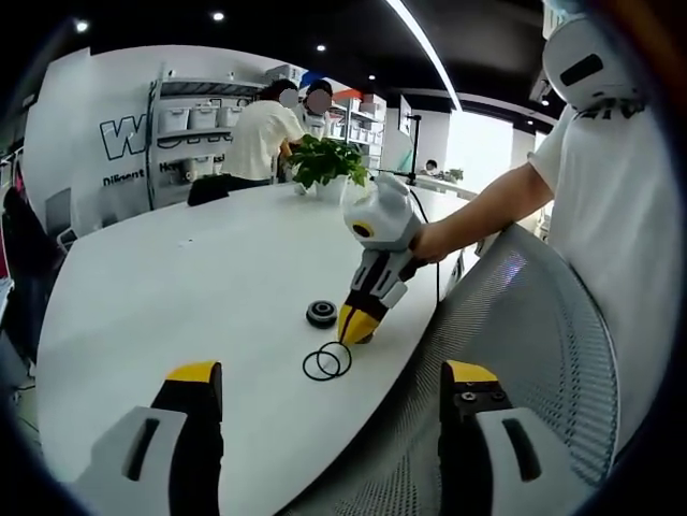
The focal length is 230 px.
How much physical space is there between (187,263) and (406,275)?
0.445m

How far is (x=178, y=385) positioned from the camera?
70 mm

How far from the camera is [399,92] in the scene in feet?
14.574

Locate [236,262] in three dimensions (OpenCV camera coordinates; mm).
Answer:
(-217, 3, 448)

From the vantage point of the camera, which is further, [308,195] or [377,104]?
[377,104]

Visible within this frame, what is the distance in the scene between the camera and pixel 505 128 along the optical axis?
370.3 centimetres

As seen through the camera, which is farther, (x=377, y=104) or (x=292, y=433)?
(x=377, y=104)

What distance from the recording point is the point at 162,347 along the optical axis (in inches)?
8.82

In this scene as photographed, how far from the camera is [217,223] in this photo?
66.4 centimetres

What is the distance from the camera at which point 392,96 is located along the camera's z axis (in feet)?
15.248

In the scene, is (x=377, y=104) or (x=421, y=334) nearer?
(x=421, y=334)

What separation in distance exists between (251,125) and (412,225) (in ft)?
4.608

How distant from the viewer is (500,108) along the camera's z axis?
3436 millimetres

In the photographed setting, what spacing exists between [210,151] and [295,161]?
2.176m

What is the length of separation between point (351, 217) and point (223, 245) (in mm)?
398

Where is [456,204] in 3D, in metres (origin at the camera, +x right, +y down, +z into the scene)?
(0.798, -0.383, 1.356)

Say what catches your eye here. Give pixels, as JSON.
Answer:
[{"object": "wall sign", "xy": [128, 138]}]

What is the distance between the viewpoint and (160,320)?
0.265 metres
